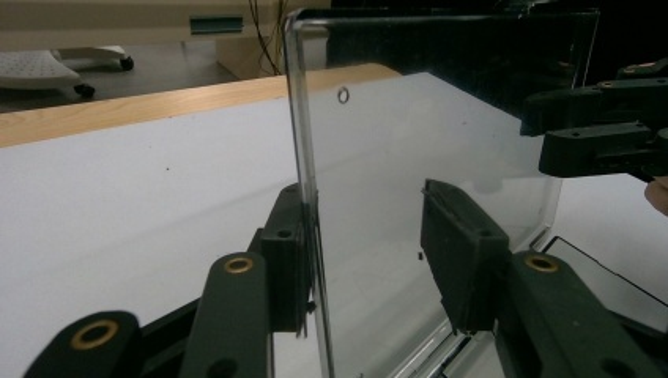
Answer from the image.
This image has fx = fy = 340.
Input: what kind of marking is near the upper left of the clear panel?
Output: a small oval ring
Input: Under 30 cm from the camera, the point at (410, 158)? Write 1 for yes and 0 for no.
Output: 1
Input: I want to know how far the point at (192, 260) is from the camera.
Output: 20.7 cm
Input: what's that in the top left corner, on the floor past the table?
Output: it looks like part of a white chair base with dark caster wheels.
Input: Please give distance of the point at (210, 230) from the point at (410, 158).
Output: 16.1 cm
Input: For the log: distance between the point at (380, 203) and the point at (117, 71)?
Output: 195.6 cm
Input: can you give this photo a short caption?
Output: a black gripper reaches around a clear plastic panel over a white tabletop.
